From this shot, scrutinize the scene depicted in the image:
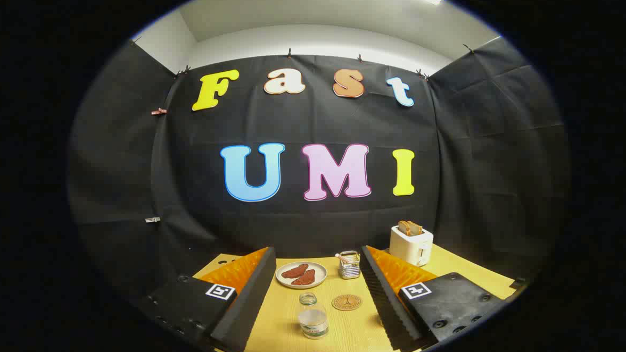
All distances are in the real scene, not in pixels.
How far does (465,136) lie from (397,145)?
0.52 metres

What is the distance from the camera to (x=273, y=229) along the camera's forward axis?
2.500 ft

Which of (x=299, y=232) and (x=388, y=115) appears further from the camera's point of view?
(x=388, y=115)

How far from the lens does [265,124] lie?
31.48 inches

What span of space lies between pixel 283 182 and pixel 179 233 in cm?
70.9

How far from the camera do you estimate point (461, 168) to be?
805 millimetres

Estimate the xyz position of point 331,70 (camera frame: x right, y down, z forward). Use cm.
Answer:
(10.5, -74.3, 87.9)

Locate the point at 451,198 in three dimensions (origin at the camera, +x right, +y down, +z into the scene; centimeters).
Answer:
(89.3, 16.3, 86.5)

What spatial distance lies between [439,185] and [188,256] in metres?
1.65

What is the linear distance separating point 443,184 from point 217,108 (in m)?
1.47

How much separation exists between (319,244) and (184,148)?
900mm

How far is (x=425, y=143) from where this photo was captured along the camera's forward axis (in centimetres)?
92.8

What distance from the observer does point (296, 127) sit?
0.82m

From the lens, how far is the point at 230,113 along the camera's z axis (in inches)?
30.80

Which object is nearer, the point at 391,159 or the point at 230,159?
the point at 230,159

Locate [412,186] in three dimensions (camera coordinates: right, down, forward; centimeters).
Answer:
(56.9, 7.1, 88.8)

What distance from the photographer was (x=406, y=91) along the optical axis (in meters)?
0.95

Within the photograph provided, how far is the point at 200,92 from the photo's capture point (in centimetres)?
76.5

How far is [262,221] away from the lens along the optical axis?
0.76m

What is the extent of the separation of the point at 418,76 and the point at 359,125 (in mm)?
868

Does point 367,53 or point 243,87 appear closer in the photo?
point 243,87
